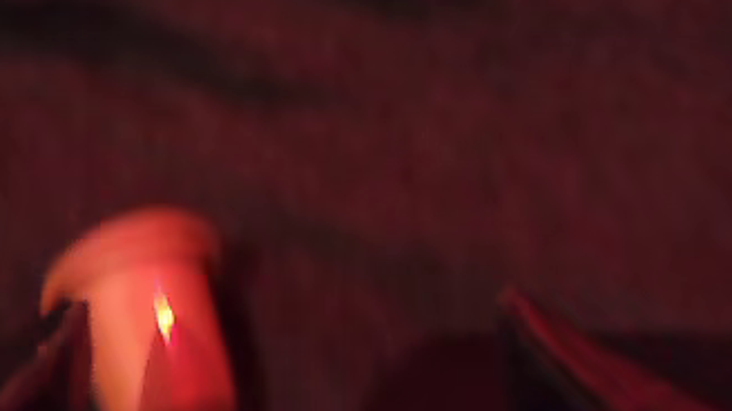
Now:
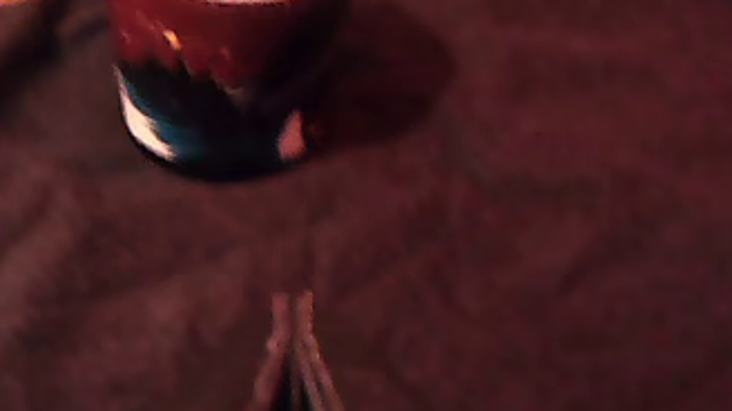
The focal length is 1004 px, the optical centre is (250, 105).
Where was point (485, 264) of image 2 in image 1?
out of view
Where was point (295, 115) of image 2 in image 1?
out of view
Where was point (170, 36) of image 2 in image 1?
out of view
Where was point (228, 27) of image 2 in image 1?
out of view
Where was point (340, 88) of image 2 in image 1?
out of view
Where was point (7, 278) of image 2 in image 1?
out of view
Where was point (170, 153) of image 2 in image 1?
out of view
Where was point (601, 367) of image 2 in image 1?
out of view
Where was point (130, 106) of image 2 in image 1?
out of view
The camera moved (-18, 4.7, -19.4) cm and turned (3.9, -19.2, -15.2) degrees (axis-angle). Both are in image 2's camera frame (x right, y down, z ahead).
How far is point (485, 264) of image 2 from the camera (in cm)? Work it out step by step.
Same point in image 1: out of view, so can't triangulate
Estimated depth ≈ 30.4 cm
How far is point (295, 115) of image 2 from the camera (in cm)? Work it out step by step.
Same point in image 1: out of view, so can't triangulate
Estimated depth ≈ 31.9 cm
